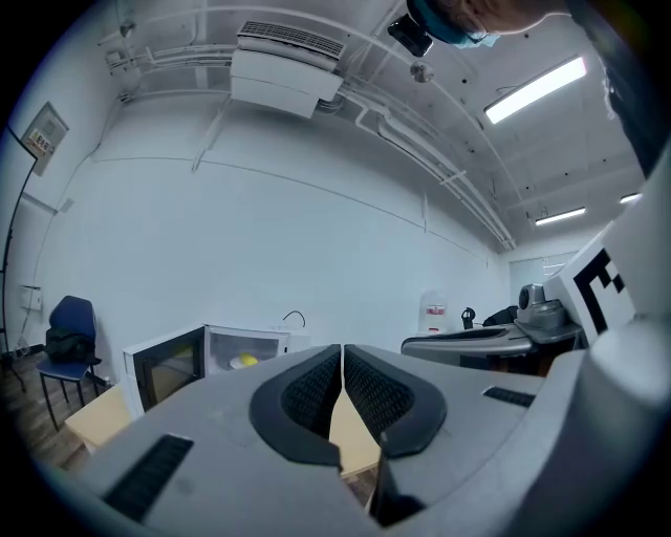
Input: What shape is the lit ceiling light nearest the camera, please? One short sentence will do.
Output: It is a long, thin rectangle.
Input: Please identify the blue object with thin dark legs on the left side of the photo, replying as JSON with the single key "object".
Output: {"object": "chair"}
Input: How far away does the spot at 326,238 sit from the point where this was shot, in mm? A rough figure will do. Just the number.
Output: 1240
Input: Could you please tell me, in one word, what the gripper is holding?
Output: Nothing
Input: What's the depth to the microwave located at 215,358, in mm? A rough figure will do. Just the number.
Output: 515
